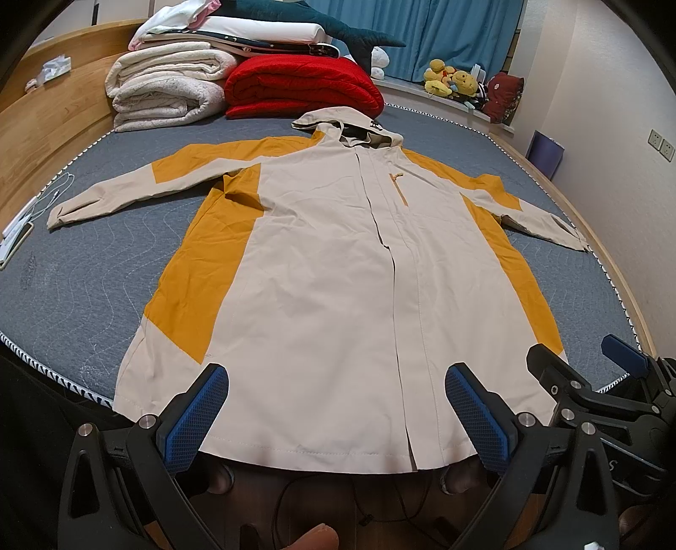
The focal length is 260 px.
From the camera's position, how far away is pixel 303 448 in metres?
0.204

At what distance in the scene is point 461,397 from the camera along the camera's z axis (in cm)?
9.5

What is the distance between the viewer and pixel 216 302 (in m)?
0.287

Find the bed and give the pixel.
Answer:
(76,287)

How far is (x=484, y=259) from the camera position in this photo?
0.412 meters

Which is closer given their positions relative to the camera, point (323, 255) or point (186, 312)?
point (186, 312)

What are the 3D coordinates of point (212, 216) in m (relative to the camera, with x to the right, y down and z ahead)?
(-0.202, -0.115, 0.382)

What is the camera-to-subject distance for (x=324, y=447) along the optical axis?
207mm

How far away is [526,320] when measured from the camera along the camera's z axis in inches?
13.17

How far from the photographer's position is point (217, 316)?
0.276 m

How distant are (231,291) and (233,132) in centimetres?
66.9

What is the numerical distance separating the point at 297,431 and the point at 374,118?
1.030 m

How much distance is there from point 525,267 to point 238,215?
534 mm

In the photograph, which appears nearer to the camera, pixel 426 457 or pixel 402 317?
pixel 426 457

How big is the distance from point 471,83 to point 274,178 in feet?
4.875

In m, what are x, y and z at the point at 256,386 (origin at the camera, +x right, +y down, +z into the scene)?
(-0.078, 0.098, 0.234)

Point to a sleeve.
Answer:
[127, 191]

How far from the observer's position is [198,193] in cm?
44.4

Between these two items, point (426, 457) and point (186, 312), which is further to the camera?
point (186, 312)

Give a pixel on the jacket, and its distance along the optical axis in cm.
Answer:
[321,271], 33.2 cm
